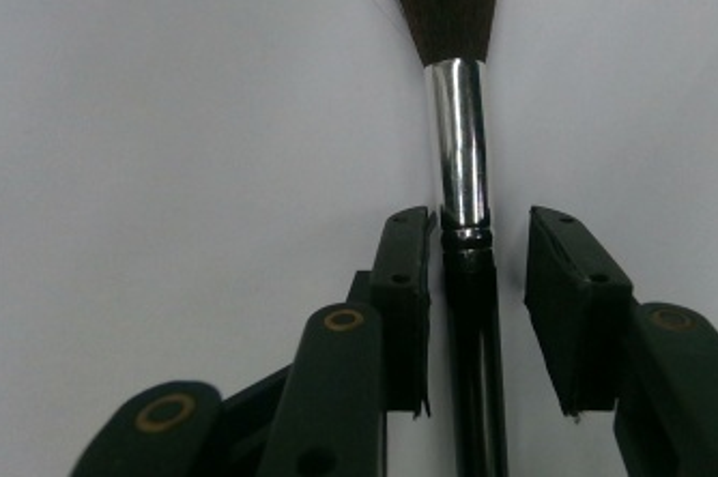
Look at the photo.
(1) I'm about to grab the silver ferrule at (x=454, y=76). How wide is it?
Solution: approx. 10 millimeters
(2) how long is the silver ferrule at (x=454, y=76) actually, not in the image
Solution: approx. 40 millimeters
(3) How much distance separates the camera from the thin black brush handle at (x=471, y=310)?
Solution: approx. 95 millimeters
(4) What is the depth value of the silver ferrule at (x=454, y=76)?
Solution: approx. 99 millimeters
